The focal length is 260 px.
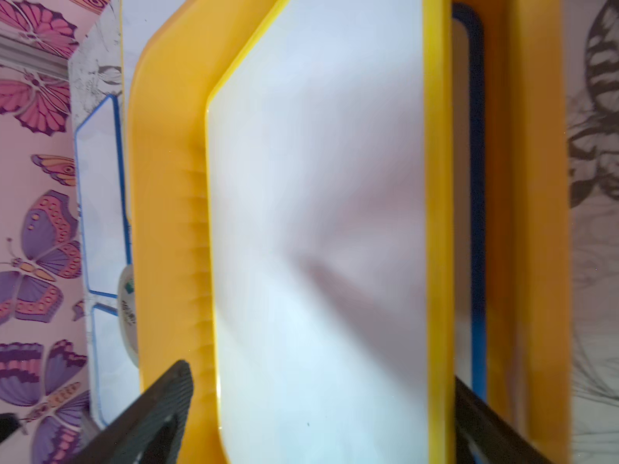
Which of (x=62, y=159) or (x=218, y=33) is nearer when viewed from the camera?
(x=218, y=33)

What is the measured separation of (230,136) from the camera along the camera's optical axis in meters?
0.196

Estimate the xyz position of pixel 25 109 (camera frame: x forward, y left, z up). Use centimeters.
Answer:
(52.4, 59.1, 23.8)

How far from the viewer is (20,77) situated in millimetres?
518

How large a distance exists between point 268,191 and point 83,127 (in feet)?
1.783

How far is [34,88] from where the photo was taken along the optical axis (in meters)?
0.534

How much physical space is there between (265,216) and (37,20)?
636 millimetres

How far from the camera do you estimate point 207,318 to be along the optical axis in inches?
9.35

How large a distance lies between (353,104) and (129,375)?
1.667 ft

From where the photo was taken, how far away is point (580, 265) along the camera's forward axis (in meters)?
0.114

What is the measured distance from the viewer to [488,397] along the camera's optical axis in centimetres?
11.6

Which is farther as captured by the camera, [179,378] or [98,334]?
[98,334]

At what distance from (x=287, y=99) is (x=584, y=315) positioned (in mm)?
166

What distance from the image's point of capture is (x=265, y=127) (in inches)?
6.25

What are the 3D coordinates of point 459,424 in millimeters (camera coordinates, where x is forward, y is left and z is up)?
(75, -42, -51)

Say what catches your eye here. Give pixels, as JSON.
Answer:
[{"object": "blue-edged board", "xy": [478, 202]}]

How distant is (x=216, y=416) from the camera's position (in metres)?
0.244
